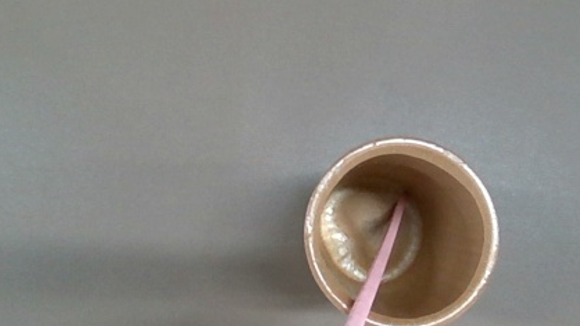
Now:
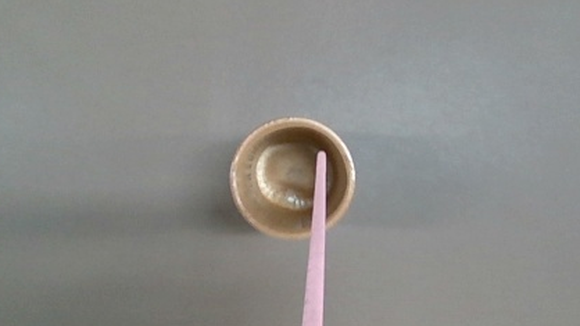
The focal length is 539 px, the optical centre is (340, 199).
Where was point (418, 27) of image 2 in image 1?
[524, 26]
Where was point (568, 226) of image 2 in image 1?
out of view
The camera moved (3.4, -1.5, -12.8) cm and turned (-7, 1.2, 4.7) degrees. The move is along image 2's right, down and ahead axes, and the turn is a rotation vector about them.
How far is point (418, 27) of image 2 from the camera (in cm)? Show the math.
In image 1: (524, 26)
Lens distortion: small
With the camera's turn undone = (524, 26) rotated by (7, -1.2, -4.7) degrees = (502, -63)
Disparity in y = -63 - 27 = -90 px
Pixels from centre = -63 - 199 = -262 px
Depth = (focal length × move down - pixels from centre × move ahead) / disparity = (539 × (-1.5) - (-262) × (-12.8)) / (-90) = (-808.5 - 3353.6) / (-90) = -4162.1 / (-90) = 46.2 cm
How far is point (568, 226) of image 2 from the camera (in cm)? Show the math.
In image 1: out of view, so can't triangulate
Depth by eye ≈ 48.4 cm
